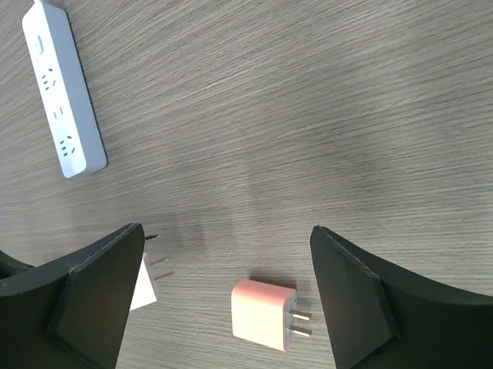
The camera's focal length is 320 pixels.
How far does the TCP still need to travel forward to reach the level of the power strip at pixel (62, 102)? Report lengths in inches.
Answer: Roughly 7.5 in.
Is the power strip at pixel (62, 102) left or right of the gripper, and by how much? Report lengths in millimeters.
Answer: 165 mm to the left, more or less.
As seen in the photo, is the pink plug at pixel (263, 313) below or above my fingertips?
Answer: In the photo, the pink plug at pixel (263, 313) is below the fingertips.
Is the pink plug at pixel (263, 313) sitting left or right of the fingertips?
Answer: Looks like right.
